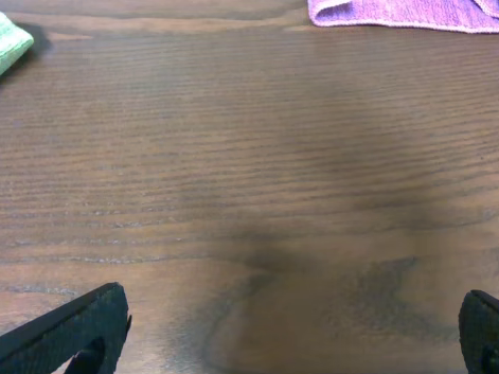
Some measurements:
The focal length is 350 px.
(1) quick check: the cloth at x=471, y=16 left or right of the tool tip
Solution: Right.
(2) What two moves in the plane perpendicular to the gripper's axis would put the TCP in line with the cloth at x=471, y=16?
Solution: Right 142 mm / up 84 mm.
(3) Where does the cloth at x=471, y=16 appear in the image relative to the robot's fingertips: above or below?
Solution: Above.
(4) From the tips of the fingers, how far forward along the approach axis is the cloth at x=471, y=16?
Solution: 233 mm.
